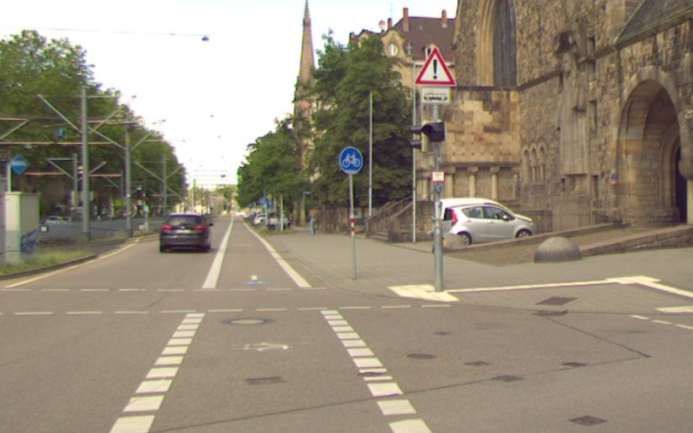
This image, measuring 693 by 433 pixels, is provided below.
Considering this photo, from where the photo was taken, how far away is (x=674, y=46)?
2439cm

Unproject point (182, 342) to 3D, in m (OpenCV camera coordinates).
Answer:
(-1.84, 1.39, 10.29)

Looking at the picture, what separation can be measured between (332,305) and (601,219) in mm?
18298

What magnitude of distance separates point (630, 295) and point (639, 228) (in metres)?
13.8

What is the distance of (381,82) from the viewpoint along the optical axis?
171 feet

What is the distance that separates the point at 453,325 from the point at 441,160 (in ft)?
92.5

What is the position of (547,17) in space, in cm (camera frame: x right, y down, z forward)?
(854, -810, 3485)

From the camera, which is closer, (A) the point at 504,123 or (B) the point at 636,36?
(B) the point at 636,36

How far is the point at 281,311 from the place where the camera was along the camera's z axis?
13.4m

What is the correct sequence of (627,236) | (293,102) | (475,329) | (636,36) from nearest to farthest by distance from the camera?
(475,329)
(627,236)
(636,36)
(293,102)

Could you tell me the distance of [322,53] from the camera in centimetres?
6104

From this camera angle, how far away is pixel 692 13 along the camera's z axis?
76.0 feet

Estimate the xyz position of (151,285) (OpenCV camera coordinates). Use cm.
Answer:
(-395, 136, 1857)

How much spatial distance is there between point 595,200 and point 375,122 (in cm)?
2341

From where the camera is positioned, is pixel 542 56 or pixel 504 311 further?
pixel 542 56

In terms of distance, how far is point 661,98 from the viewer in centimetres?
2808

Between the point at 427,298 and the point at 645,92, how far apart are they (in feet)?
52.2

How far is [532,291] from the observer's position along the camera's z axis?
1540cm

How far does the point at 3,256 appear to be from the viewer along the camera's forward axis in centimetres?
2219

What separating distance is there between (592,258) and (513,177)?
1815cm

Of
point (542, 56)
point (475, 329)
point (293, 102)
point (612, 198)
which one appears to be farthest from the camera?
point (293, 102)

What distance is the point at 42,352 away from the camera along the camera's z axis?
984 cm

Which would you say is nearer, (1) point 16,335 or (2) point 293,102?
(1) point 16,335
